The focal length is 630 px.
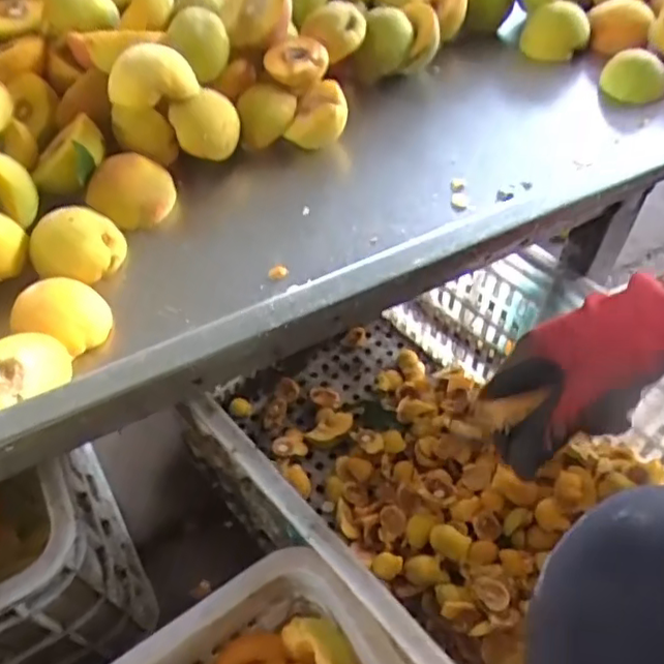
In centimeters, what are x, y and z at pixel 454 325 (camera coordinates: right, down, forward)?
(15.8, -0.9, 81.2)

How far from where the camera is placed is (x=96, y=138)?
1.540ft

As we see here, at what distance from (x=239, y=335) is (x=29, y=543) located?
1.017 feet

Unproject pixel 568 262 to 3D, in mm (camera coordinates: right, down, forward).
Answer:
(234, -69, 623)

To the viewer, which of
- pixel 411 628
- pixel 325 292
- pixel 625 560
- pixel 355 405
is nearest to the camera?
pixel 625 560

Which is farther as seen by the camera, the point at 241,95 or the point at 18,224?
the point at 241,95

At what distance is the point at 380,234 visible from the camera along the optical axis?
473 mm

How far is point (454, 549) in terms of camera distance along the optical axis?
0.679 m

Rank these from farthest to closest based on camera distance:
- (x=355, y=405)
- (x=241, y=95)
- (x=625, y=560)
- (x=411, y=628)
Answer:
(x=355, y=405) > (x=241, y=95) > (x=411, y=628) > (x=625, y=560)

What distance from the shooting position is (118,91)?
459 millimetres

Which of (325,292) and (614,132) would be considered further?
(614,132)

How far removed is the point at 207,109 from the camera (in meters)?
0.472

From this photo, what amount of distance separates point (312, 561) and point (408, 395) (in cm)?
39.4

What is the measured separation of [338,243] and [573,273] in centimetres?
29.1

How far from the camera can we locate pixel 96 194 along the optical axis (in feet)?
1.520

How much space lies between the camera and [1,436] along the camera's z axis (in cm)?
31.9

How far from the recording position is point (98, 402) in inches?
13.20

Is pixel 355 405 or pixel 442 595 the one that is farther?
pixel 355 405

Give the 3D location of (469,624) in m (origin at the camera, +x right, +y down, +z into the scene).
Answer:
(0.138, 0.295, 0.636)

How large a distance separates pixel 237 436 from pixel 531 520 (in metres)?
0.359

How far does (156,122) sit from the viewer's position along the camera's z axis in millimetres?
472

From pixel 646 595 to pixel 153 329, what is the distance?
32.0cm

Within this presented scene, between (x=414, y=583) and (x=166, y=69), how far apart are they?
0.551m
